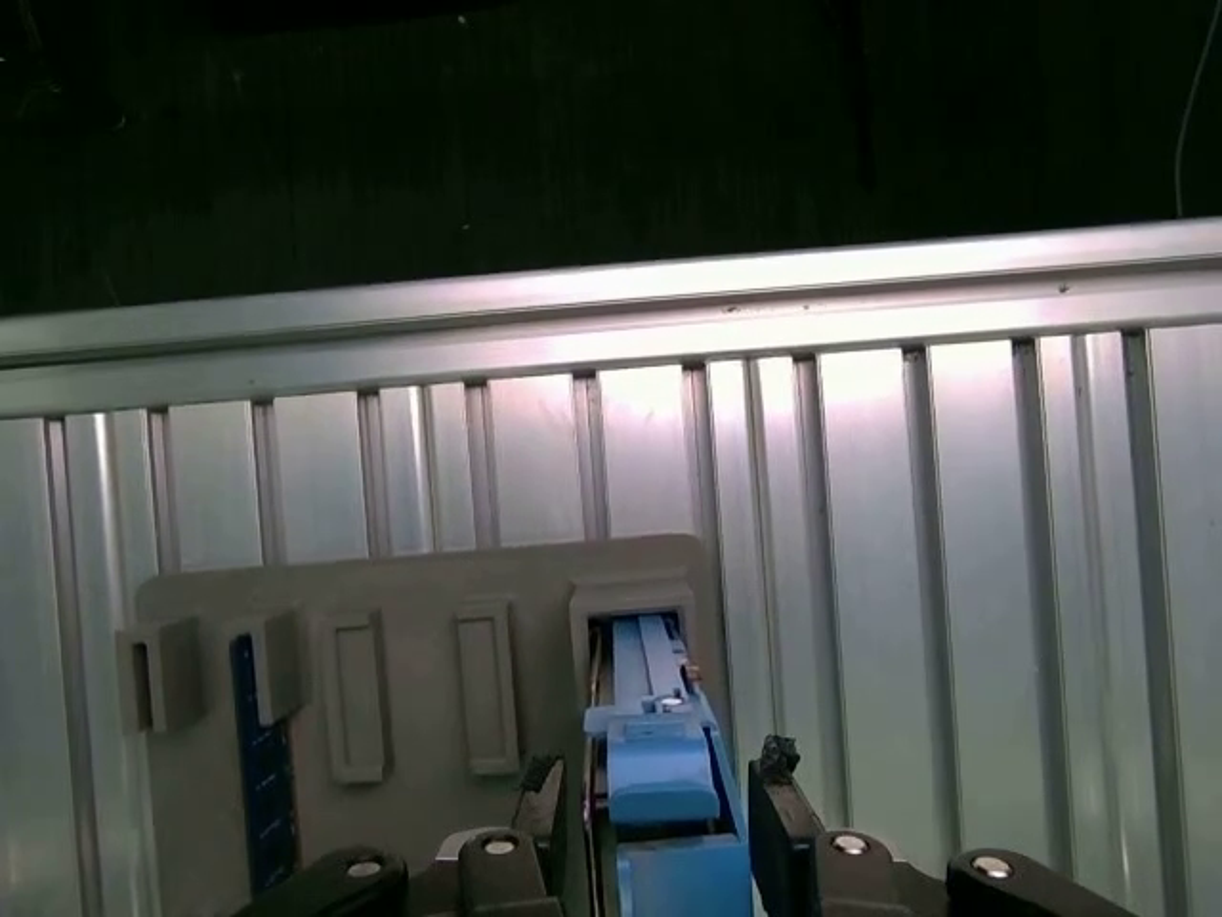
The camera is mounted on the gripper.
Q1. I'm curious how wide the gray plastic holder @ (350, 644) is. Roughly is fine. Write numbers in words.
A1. Two centimetres

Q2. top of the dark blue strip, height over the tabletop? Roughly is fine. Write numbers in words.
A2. Three centimetres

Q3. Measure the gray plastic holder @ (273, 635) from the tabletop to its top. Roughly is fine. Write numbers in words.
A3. Three centimetres

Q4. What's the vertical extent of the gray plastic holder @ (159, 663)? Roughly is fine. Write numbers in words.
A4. Three centimetres

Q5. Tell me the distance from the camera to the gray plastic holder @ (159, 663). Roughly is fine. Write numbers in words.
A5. Twenty-five centimetres

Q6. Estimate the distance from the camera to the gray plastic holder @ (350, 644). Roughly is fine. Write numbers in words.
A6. Twenty-six centimetres

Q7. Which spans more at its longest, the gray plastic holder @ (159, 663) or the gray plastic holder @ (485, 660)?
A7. The gray plastic holder @ (485, 660)

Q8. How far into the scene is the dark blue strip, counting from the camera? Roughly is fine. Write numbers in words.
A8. Twenty-five centimetres

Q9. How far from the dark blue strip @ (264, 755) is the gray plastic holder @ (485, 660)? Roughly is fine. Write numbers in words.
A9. Eight centimetres

